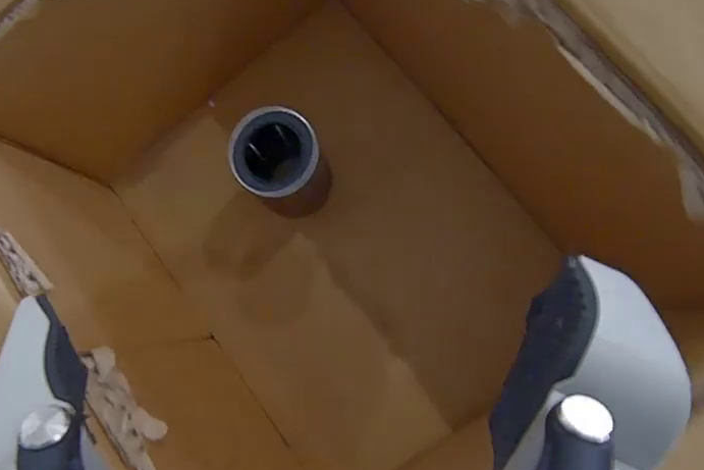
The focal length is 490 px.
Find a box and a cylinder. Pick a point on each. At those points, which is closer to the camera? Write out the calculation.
Box: at (639, 12), depth ~ 15.8 cm
Cylinder: at (277, 162), depth ~ 29.7 cm
Compare the depths: 15.8 < 29.7
Closer: box
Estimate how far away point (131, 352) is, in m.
0.236
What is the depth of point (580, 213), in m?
0.249
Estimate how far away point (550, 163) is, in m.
0.238
